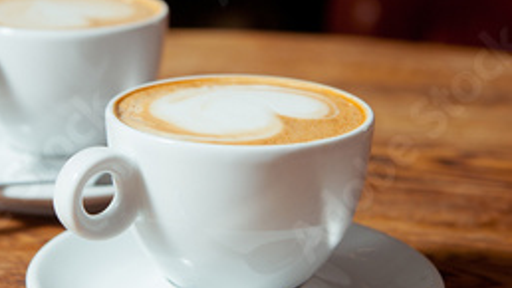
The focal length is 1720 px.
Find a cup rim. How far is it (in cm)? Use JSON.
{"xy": [251, 144], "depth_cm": 59.6}
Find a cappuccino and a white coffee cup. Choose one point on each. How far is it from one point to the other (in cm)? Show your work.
Cappuccino: at (241, 110), depth: about 62.9 cm
White coffee cup: at (225, 179), depth: about 58.4 cm
Gap in the image plane: about 2.3 cm
Depth gap = 62.9 - 58.4 = 4.5 cm
Distance = sqrt(gap in the image plane^2 + depth gap^2) = sqrt(2.3^2 + 4.5^2) = 5.1 cm
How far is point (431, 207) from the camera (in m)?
0.75
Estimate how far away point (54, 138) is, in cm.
76.3
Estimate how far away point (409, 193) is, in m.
0.77
